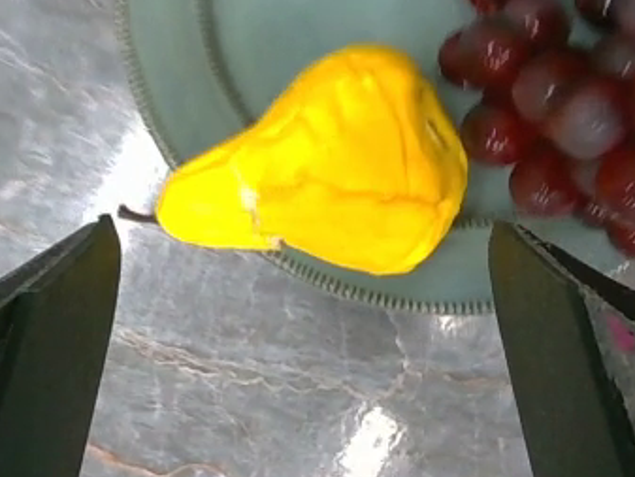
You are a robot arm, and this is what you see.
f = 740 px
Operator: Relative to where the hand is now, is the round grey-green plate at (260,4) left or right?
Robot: Left.
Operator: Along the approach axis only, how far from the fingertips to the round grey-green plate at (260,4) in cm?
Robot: 11.7 cm.
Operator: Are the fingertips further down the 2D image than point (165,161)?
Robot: Yes.
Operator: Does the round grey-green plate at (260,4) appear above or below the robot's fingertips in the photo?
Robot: Above.
